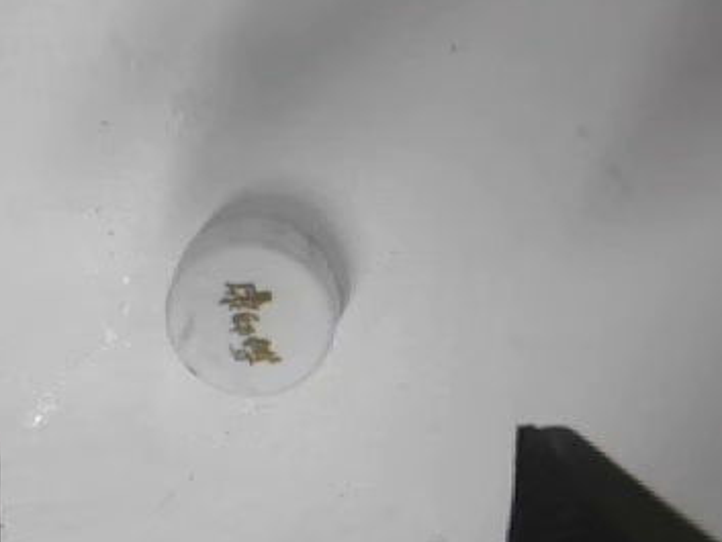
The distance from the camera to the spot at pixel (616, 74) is sixteen centimetres.
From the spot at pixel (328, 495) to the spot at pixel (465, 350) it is four centimetres.
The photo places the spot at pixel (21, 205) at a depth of seventeen centimetres.
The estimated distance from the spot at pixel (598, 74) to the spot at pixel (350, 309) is six centimetres.
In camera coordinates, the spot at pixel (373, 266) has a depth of seventeen centimetres.
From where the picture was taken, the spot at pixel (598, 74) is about sixteen centimetres away.
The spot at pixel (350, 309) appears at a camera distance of eighteen centimetres.
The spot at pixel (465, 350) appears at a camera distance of eighteen centimetres.
